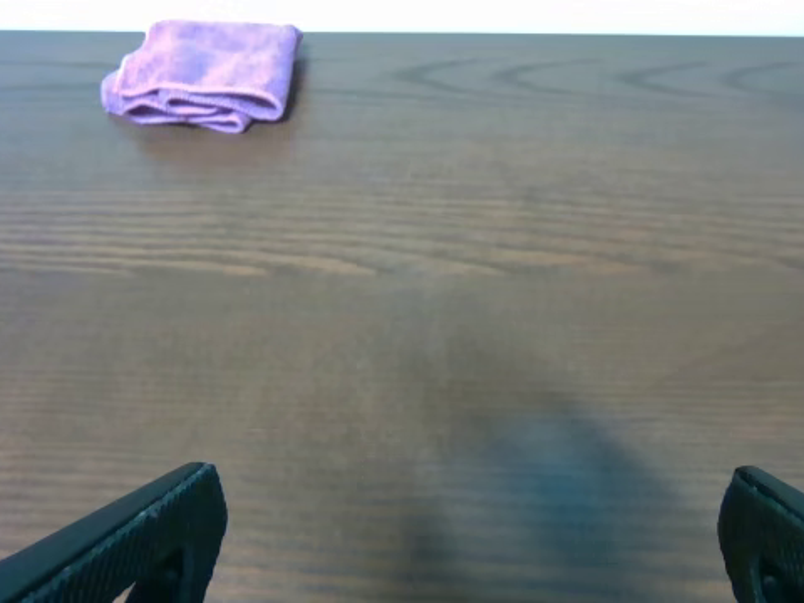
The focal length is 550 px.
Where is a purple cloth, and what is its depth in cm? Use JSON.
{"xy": [205, 76], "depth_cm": 40.4}
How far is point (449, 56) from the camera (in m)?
0.51
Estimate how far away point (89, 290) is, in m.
0.30
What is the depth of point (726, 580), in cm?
20.4
